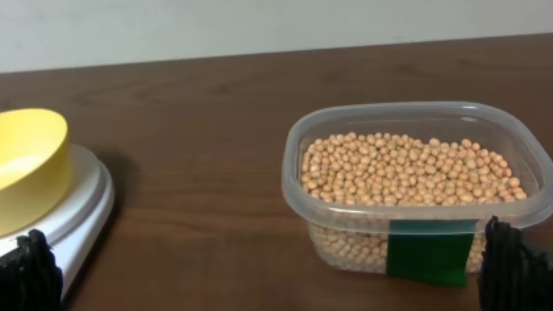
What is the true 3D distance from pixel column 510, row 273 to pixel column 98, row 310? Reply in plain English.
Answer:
Pixel column 98, row 310 lies at a distance from pixel column 510, row 273 of about 276 millimeters.
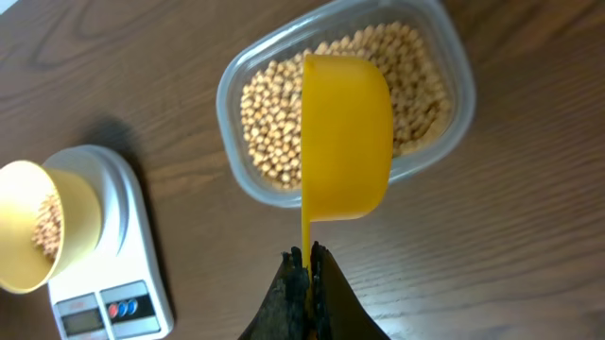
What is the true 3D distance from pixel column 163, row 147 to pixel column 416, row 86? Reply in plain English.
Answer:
Pixel column 416, row 86 lies at a distance from pixel column 163, row 147 of about 261 millimeters.
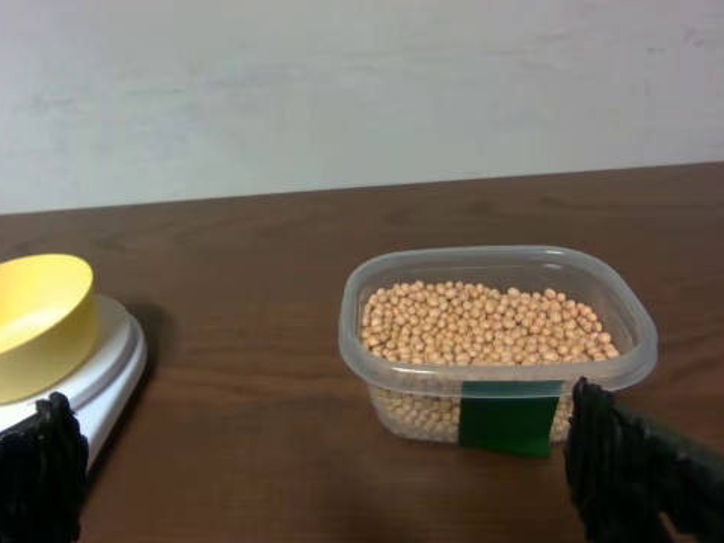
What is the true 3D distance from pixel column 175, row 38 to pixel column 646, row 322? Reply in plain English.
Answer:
Pixel column 646, row 322 lies at a distance from pixel column 175, row 38 of about 522 millimeters.
